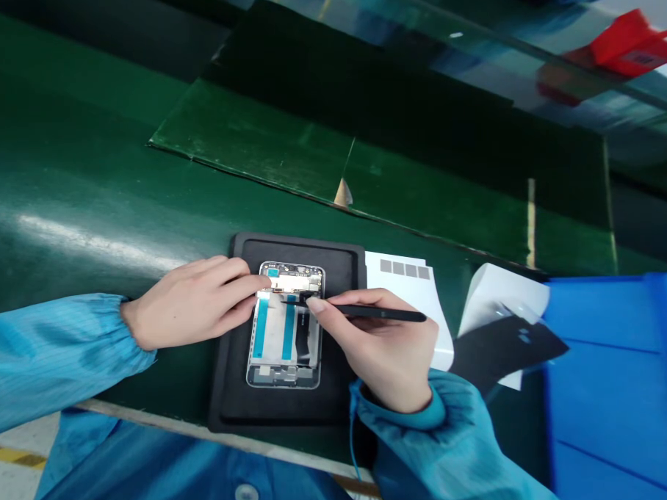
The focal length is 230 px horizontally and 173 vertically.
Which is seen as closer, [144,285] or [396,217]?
[144,285]

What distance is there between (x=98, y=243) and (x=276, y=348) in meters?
0.236

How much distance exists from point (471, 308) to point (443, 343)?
9.2cm

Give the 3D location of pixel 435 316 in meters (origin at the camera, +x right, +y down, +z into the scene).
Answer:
(0.106, 0.101, 0.353)

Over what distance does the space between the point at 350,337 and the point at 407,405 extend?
0.241 feet

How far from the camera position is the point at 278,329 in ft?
0.805

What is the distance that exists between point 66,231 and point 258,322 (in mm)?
239

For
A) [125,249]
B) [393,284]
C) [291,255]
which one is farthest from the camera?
[393,284]

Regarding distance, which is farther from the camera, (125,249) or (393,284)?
(393,284)

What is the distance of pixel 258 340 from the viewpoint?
23.3 centimetres

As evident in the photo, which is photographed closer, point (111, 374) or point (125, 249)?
point (111, 374)

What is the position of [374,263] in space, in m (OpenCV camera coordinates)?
(0.044, 0.022, 0.347)

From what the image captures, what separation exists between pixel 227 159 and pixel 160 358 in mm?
297

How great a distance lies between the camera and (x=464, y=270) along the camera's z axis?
432 millimetres

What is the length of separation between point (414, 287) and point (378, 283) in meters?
0.050

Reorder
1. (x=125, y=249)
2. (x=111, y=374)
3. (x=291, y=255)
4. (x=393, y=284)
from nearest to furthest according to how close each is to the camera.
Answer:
1. (x=111, y=374)
2. (x=125, y=249)
3. (x=291, y=255)
4. (x=393, y=284)

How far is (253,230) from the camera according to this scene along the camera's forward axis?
0.267 metres

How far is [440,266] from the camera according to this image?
410 millimetres

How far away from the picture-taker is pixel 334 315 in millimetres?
224

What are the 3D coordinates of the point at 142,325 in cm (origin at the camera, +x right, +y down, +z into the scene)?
(-14.2, 8.1, 14.3)

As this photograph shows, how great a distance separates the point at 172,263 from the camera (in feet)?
0.679

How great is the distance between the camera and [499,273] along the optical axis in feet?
1.428

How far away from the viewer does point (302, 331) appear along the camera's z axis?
260 mm
